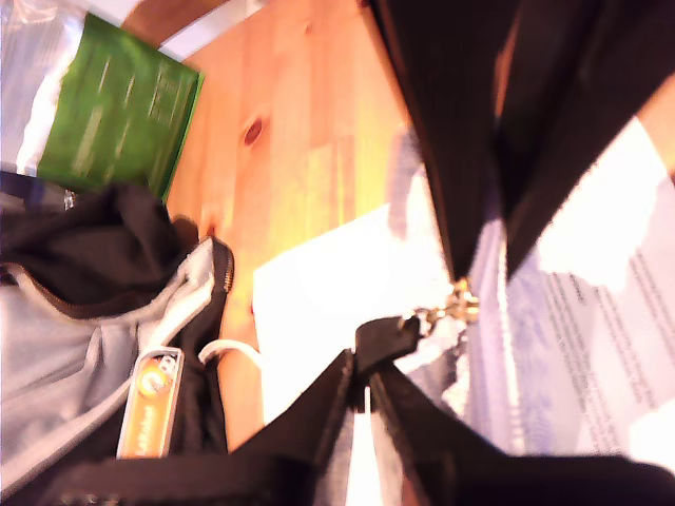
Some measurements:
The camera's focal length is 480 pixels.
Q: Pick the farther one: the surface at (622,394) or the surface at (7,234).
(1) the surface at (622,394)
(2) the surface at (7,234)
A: 2
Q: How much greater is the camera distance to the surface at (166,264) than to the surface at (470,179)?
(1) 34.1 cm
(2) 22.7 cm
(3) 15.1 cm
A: 1
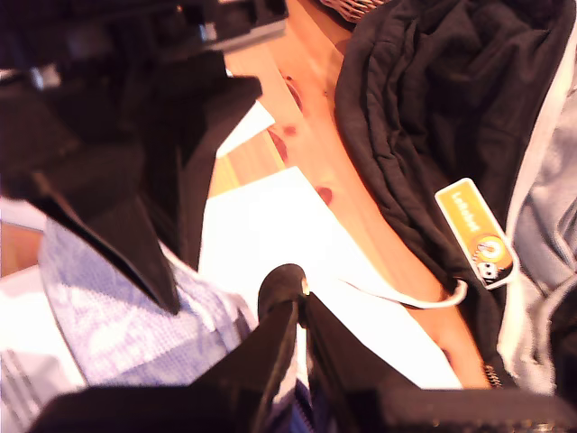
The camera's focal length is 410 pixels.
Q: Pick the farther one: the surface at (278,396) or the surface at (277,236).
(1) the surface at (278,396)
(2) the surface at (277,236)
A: 2
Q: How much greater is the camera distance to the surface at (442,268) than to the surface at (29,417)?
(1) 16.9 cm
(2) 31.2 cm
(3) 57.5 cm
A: 1
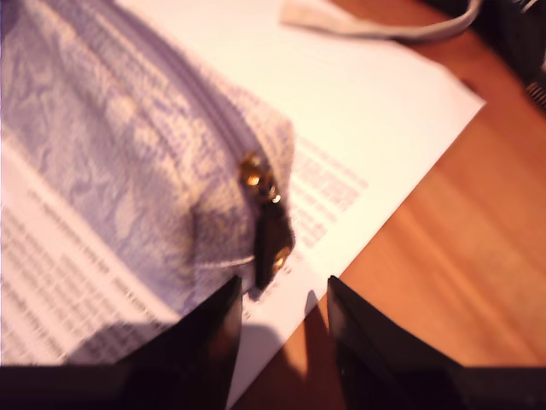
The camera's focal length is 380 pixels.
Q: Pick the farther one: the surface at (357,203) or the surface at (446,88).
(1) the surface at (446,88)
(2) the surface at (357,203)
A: 1
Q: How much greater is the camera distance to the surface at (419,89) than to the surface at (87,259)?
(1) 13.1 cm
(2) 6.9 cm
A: 2
